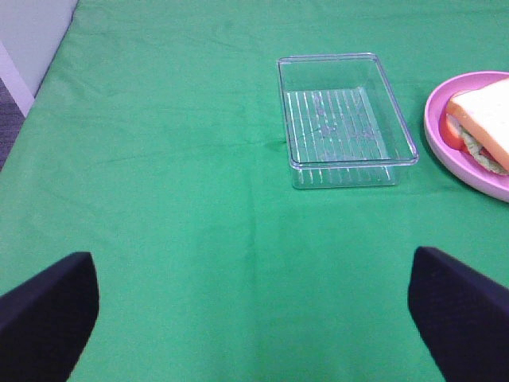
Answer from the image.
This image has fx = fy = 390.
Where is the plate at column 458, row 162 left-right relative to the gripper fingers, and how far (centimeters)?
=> Something like 23.1 cm to the right.
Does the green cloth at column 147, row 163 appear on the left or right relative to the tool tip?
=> I'm going with left.
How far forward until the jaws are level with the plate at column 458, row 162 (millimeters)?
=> Looks like 307 mm.
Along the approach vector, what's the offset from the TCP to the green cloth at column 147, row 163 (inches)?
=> 13.6 in in the pointing direction.
